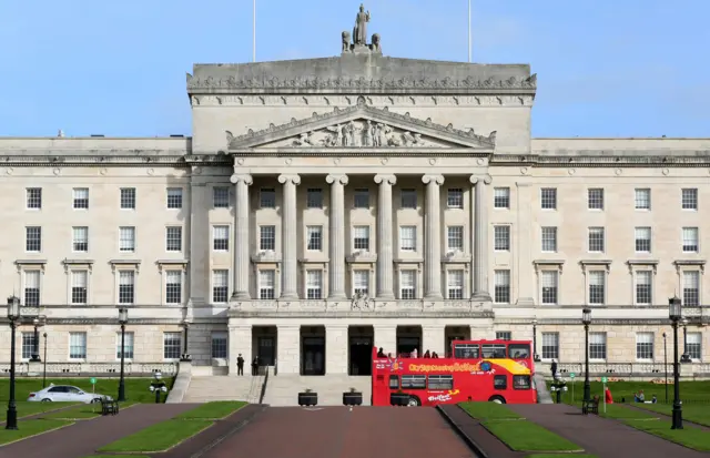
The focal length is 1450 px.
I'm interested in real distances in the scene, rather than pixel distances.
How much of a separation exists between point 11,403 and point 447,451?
22922mm

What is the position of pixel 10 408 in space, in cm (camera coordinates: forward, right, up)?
(6962, -1659, -866)

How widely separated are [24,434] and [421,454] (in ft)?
64.9

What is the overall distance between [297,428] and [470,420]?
9.67 meters

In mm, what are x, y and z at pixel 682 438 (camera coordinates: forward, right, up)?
(65250, 14799, -9465)

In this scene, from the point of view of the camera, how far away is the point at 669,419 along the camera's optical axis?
78500 millimetres

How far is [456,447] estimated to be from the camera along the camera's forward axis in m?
62.1

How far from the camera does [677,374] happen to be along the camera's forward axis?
2918 inches

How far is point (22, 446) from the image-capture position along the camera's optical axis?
6184 cm

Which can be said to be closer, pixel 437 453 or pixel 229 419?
pixel 437 453

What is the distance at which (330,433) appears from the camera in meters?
69.8

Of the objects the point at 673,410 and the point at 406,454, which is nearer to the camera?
the point at 406,454

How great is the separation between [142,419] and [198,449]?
20.5m

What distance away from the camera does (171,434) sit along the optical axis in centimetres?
6662

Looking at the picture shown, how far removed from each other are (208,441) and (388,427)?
1280cm

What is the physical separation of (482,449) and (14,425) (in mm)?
23714

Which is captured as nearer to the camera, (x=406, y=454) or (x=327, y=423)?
(x=406, y=454)

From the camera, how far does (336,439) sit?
6575cm

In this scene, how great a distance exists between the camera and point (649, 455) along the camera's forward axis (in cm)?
5838

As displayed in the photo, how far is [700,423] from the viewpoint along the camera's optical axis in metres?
75.6

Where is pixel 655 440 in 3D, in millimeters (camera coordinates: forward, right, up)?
(65438, 13586, -9593)
